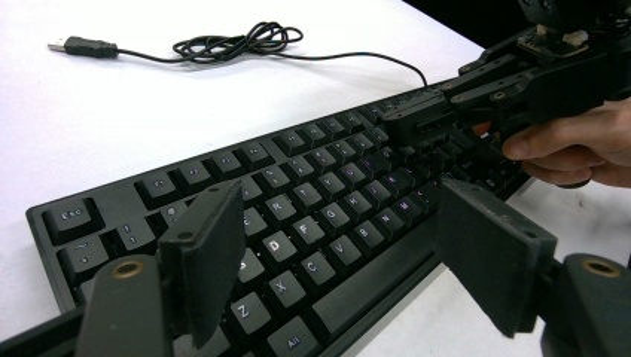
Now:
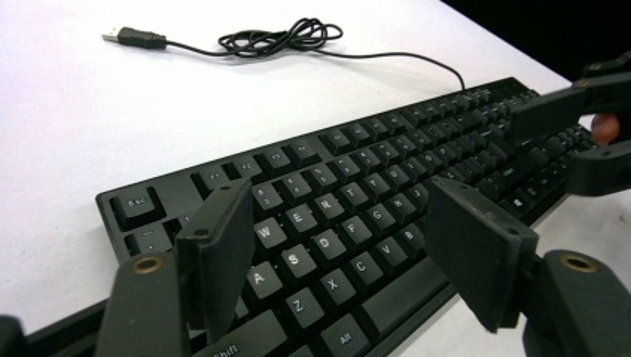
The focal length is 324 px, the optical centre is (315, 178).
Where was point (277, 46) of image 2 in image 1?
[235, 51]
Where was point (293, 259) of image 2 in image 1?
[242, 264]
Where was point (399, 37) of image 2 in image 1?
[362, 38]
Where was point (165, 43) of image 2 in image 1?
[116, 52]
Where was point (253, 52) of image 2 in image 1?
[210, 58]
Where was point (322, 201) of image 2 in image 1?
[273, 203]
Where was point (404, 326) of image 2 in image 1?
[357, 325]
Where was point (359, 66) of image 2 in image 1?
[320, 67]
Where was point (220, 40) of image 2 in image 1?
[176, 47]
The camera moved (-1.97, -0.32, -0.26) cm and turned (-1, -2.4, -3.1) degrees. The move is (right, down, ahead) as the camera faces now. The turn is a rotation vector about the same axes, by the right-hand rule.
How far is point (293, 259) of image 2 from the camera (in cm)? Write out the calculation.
Same point in image 1: (242, 264)
Lens distortion: small
Without the rotation = (242, 264) rotated by (1, 2.4, 3.1) degrees = (252, 254)
Shift in x = 252 - 293 = -41 px
Pixels from centre = 252 - 315 = -63 px
Depth = (focal length * move right - pixels from centre * move ahead) / shift = (324 * (-1.97) - (-63) * (-0.26)) / (-41) = (-638.28 - 16.38) / (-41) = -654.66 / (-41) = 16.0 cm
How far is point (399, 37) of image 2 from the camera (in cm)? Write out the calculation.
Same point in image 1: (362, 38)
Lens distortion: small
Without the rotation = (362, 38) rotated by (1, 2.4, 3.1) degrees = (384, 33)
Shift in x = 384 - 399 = -15 px
Pixels from centre = 384 - 315 = 69 px
Depth = (focal length * move right - pixels from centre * move ahead) / shift = (324 * (-1.97) - 69 * (-0.26)) / (-15) = (-638.28 - (-17.94)) / (-15) = -620.34 / (-15) = 41.4 cm
